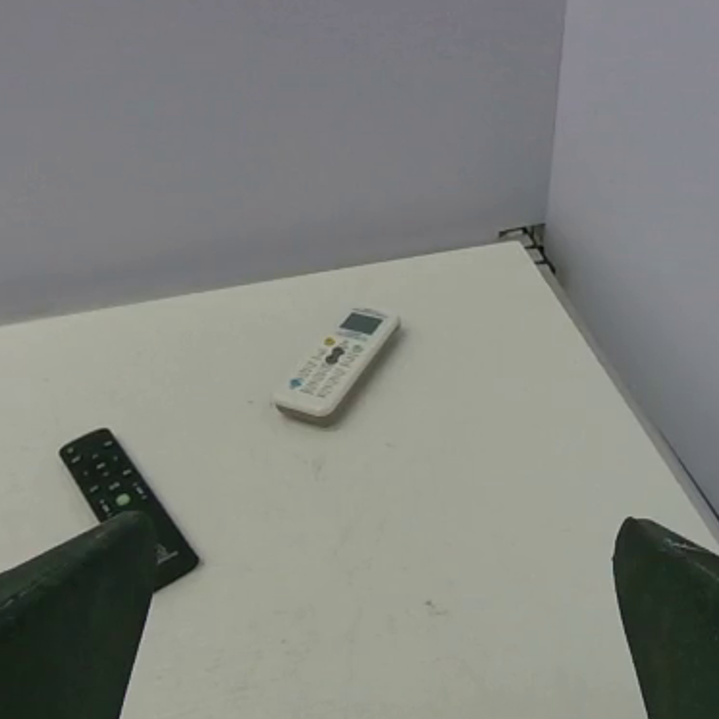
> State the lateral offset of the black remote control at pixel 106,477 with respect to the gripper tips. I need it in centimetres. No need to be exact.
Left: 20 cm.
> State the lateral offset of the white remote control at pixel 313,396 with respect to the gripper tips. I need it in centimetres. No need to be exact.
Left: 6 cm.
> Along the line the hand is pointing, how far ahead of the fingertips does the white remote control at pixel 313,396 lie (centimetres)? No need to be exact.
30 cm.
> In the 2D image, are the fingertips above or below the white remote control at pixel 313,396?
Below.
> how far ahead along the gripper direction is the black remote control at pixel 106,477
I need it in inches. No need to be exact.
9 in.
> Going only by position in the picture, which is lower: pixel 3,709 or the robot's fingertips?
Pixel 3,709.
